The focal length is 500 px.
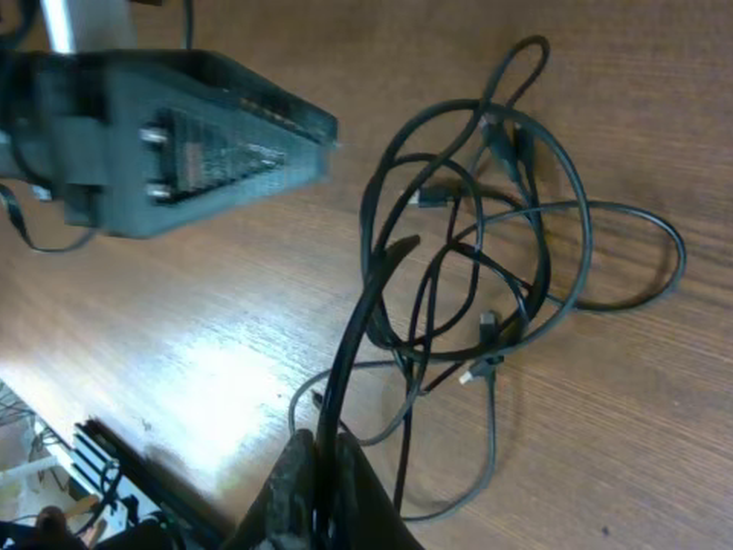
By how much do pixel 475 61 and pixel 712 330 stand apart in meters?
0.196

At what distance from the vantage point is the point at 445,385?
0.330m

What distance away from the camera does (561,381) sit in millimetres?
292

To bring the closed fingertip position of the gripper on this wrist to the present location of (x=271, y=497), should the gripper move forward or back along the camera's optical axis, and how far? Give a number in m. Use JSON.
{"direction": "back", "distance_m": 0.029}

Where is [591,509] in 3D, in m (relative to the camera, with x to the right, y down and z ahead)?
(0.126, 0.132, 0.287)

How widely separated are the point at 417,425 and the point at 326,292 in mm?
117

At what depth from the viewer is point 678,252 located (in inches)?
10.20

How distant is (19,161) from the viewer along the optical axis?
0.197m

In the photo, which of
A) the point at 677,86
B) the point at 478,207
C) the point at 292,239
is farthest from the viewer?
the point at 292,239

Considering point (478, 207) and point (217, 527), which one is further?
point (217, 527)

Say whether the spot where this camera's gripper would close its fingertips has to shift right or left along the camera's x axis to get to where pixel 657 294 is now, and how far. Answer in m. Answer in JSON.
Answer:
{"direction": "right", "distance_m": 0.157}

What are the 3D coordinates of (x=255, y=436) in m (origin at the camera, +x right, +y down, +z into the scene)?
(-0.097, 0.141, 0.426)

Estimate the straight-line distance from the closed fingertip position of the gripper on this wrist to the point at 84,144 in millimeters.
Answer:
148

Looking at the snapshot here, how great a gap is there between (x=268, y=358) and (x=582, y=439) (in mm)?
242

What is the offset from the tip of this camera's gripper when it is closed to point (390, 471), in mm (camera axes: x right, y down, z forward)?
(24, 105, 261)

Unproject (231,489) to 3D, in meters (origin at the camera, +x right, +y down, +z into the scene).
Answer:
(-0.125, 0.197, 0.447)

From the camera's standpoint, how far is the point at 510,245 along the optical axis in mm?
304

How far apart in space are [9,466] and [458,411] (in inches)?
104.89

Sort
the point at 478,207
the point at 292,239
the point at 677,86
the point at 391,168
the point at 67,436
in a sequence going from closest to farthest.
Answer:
the point at 677,86 < the point at 478,207 < the point at 391,168 < the point at 292,239 < the point at 67,436

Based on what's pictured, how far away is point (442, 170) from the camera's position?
12.74 inches

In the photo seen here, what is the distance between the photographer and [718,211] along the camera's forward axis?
9.87 inches

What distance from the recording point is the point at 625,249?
272 mm

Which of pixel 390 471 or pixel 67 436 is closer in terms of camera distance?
pixel 390 471

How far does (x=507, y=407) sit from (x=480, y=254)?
95 mm

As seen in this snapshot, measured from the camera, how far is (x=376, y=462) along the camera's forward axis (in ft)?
1.184

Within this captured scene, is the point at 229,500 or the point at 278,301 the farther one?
the point at 229,500

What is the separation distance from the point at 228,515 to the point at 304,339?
0.197 m
